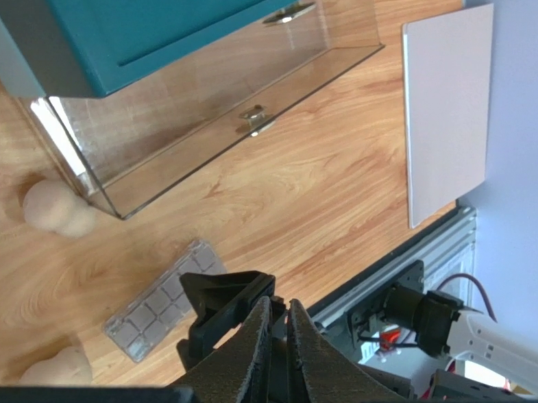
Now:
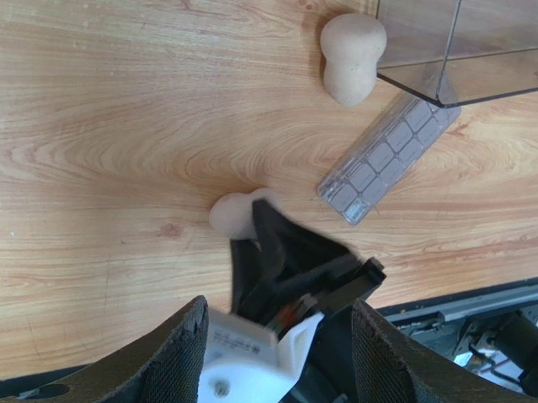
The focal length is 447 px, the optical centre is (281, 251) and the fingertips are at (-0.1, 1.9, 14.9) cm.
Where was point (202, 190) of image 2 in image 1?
out of view
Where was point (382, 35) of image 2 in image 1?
[65, 199]
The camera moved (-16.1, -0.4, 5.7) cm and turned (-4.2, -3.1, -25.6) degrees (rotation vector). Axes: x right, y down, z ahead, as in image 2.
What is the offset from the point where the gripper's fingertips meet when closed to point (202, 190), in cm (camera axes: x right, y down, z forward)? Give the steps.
Match in image 1: out of view, so can't triangulate
Depth ≈ 30.2 cm
Right of the camera = (x - centre x) · depth / focal length = (202 - 281) · 30.2 / 447 = -5.3 cm
Down from the camera = (y - centre y) · depth / focal length = (190 - 251) · 30.2 / 447 = -4.1 cm
From the fingertips = (right, down, depth) - fingertips = (-5.3, -4.1, 30.2) - (-0.1, 1.9, 14.9) = (-5.2, -6.0, 15.3) cm
Is that point where the fingertips would close? no
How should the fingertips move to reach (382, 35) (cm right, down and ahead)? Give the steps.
Match in image 1: (65, 199)
Lens distortion: small
With the camera's turn undone = (65, 199) rotated by (4.2, 3.1, 25.6) degrees = (140, 85)
Parallax in x = 140 - 382 = -242 px
Pixels from centre = 140 - 281 = -141 px
Depth = (focal length · move right - pixels from centre · move ahead) / parallax = (447 · (-16.1) - (-141) · 5.7) / (-242) = (-7196.7 - (-803.7)) / (-242) = -6393 / (-242) = 26.4 cm
Right of the camera = (x - centre x) · depth / focal length = (382 - 281) · 26.4 / 447 = 6.0 cm
Down from the camera = (y - centre y) · depth / focal length = (35 - 251) · 26.4 / 447 = -12.8 cm
From the fingertips = (right, down, depth) - fingertips = (6.0, -12.8, 26.4) - (-0.1, 1.9, 14.9) = (6.1, -14.7, 11.5) cm
Is that point where the fingertips would close? no
